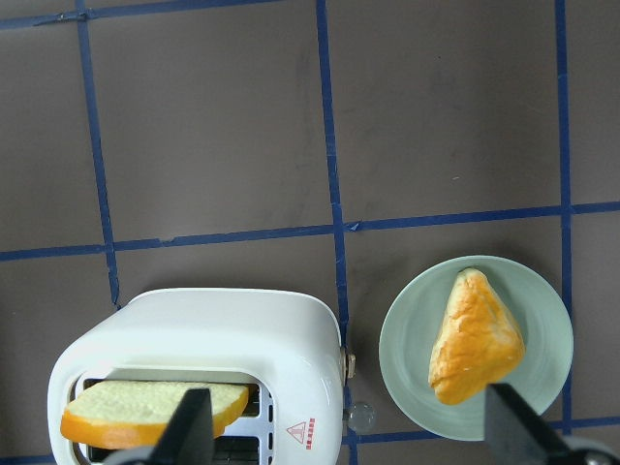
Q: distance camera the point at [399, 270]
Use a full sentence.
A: Measured from the camera, the point at [399, 270] is 478 millimeters away.
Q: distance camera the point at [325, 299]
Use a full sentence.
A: Measured from the camera, the point at [325, 299] is 484 millimeters away.
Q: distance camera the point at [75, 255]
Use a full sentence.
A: Measured from the camera, the point at [75, 255] is 482 millimeters away.
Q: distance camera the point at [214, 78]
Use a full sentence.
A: Measured from the camera, the point at [214, 78] is 456 millimeters away.
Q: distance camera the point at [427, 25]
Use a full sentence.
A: Measured from the camera, the point at [427, 25] is 446 millimeters away.
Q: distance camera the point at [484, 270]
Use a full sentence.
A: Measured from the camera, the point at [484, 270] is 462 millimeters away.
